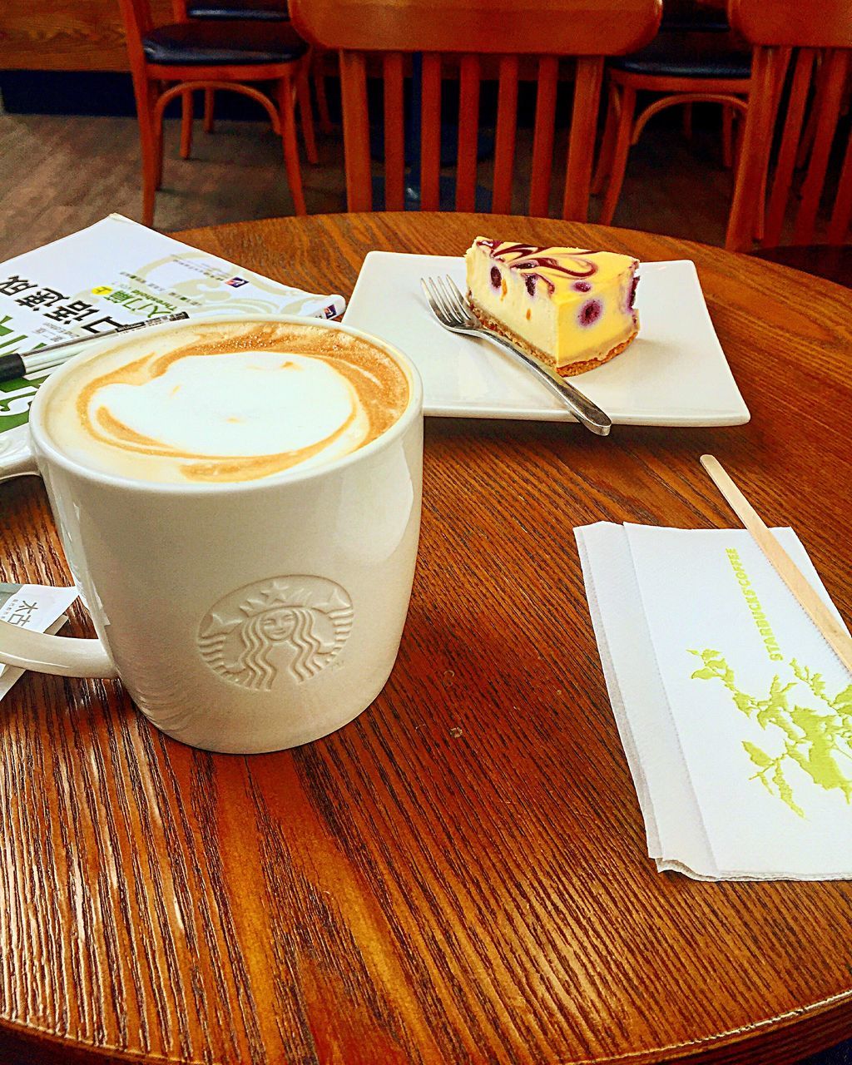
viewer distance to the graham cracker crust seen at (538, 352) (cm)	67.3
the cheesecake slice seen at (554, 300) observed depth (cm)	67.4
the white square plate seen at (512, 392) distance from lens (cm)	59.9
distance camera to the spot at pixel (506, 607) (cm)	49.9
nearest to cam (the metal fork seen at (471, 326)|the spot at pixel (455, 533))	spot at pixel (455, 533)
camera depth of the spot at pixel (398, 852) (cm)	43.0
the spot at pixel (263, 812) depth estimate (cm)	43.7
